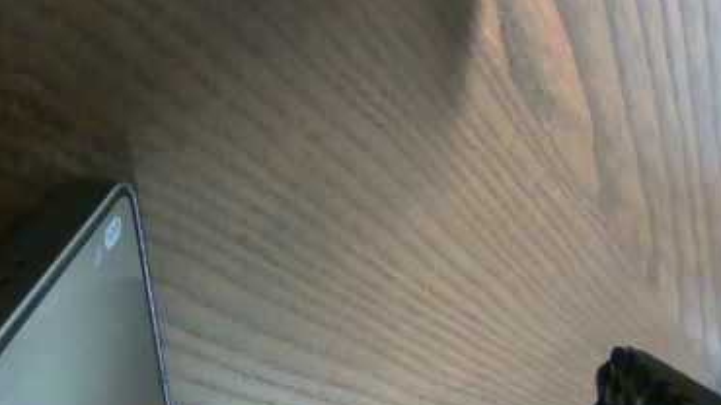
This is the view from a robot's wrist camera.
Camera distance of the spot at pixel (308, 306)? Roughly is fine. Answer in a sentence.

Seen from the camera, the spot at pixel (308, 306) lies at a depth of 13 centimeters.

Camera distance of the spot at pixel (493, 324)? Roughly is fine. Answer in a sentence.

Seen from the camera, the spot at pixel (493, 324) lies at a depth of 20 centimeters.

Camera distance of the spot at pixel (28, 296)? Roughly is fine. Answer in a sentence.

Seen from the camera, the spot at pixel (28, 296) lies at a depth of 7 centimeters.

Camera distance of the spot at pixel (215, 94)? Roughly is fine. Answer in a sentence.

Seen from the camera, the spot at pixel (215, 94) lies at a depth of 10 centimeters.

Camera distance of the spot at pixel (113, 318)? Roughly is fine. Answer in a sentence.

Seen from the camera, the spot at pixel (113, 318) lies at a depth of 9 centimeters.

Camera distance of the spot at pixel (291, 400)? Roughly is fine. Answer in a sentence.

Seen from the camera, the spot at pixel (291, 400) lies at a depth of 14 centimeters.

